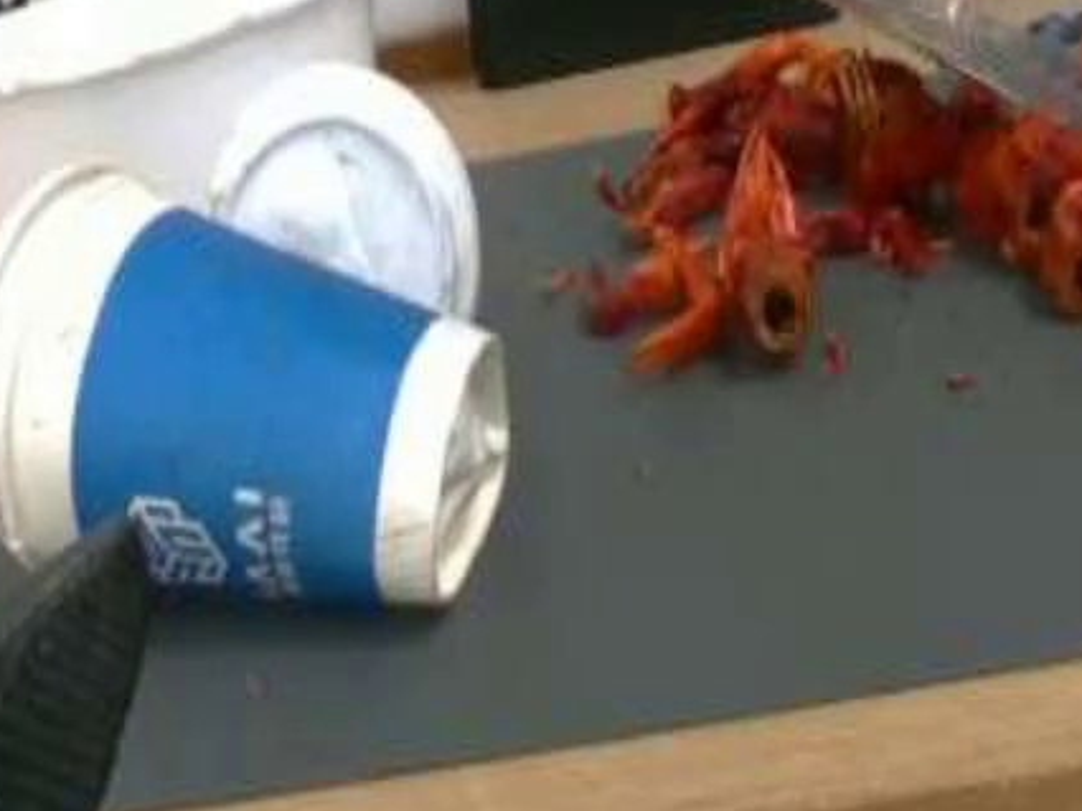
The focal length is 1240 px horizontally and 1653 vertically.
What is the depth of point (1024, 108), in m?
0.423
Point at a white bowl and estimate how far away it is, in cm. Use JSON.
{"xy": [133, 72], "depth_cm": 46.1}
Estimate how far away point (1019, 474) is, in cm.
32.4
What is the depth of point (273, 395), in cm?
30.5
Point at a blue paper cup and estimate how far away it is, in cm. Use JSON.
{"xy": [293, 428], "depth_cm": 30.3}
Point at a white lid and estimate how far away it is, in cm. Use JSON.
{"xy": [344, 174], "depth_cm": 37.3}
